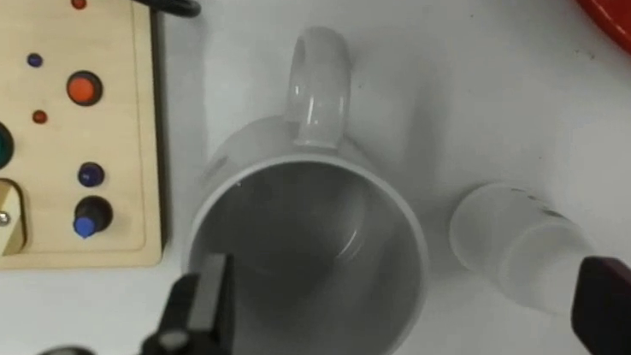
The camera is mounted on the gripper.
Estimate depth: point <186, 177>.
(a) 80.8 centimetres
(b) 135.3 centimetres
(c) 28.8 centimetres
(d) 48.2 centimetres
c
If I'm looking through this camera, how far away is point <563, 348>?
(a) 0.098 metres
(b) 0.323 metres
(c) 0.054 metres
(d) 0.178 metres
b
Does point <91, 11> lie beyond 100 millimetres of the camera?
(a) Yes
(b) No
a
